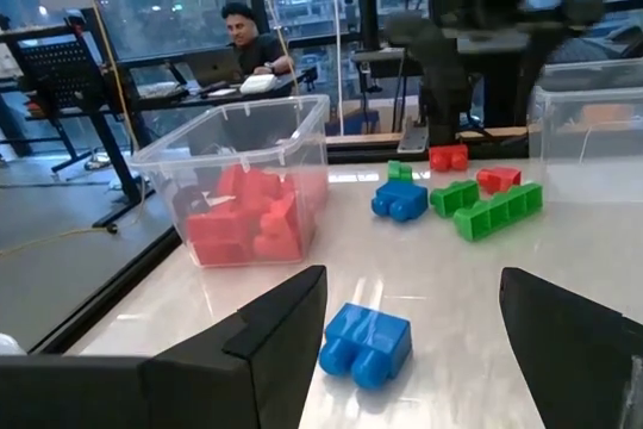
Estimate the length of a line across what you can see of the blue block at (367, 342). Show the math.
True size ≈ 6.1 cm
Edges: (355, 382), (377, 310)
Size in the image = √((377 - 355)² + (382 - 310)²) = 75 px
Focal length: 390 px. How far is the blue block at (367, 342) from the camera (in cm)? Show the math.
Distance from the camera = focal length · true size / size in the image = 390 · 6.1 / 75 = 31.7 cm
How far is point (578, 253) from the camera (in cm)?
42.3
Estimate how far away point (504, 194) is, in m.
0.491
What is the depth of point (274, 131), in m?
0.612
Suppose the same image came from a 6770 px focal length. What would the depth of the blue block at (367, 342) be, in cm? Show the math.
Distance from the camera = focal length · true size / size in the image = 6770 · 6.1 / 75 = 550.6 cm
